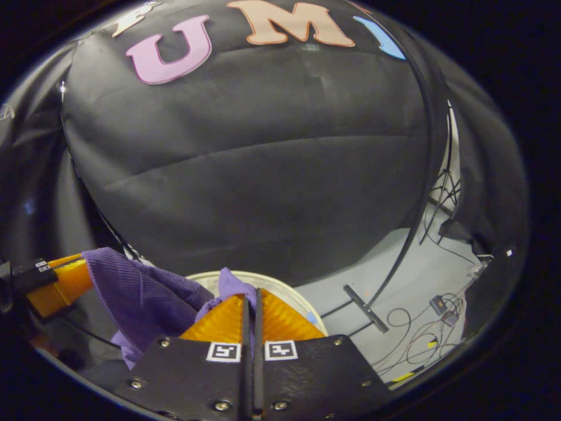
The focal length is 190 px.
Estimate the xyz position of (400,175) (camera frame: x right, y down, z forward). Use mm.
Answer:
(424, -139, 545)

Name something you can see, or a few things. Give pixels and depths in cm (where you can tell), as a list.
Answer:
- black frame pole (414,228)
- garment (138,295)
- laundry hamper (279,283)
- small bracket (365,316): 69.8 cm

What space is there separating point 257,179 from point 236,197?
0.273 feet

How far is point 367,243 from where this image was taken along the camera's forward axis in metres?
0.741

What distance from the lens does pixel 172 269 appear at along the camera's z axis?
2.020ft

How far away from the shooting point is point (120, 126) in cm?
33.9

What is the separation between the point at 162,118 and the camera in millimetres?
373

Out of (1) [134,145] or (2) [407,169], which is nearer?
(1) [134,145]

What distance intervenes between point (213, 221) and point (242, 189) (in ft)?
0.484

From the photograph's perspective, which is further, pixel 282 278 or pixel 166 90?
pixel 282 278

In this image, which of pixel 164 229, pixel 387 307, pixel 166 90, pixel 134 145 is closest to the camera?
pixel 166 90

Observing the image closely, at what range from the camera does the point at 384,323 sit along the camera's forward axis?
0.630 metres

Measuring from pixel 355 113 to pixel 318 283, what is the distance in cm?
84.2

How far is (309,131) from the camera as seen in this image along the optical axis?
448 millimetres

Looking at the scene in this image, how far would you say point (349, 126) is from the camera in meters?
0.447

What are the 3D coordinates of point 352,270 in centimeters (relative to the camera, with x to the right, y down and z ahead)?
(38.6, 34.5, 87.7)

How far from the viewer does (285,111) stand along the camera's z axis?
0.417m

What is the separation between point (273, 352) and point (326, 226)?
571 millimetres
